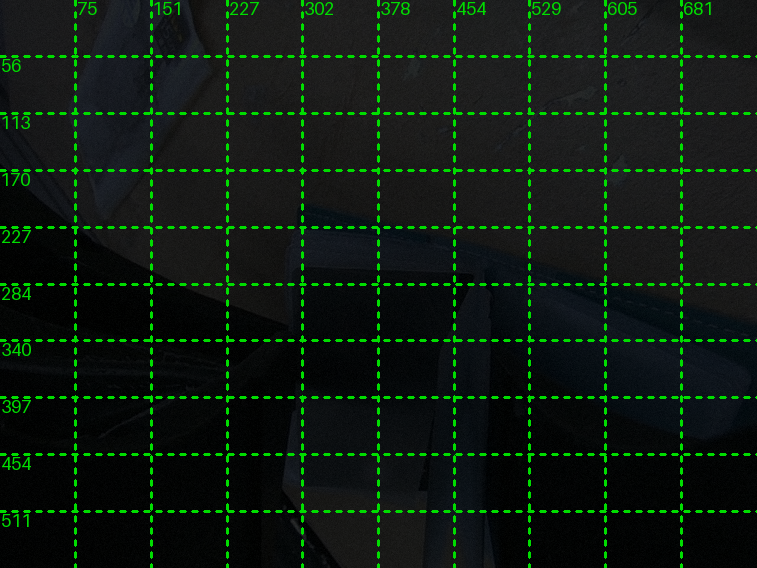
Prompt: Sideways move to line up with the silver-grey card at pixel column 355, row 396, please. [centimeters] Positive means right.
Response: -0.9

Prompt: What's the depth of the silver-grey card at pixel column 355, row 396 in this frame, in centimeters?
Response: 14.5

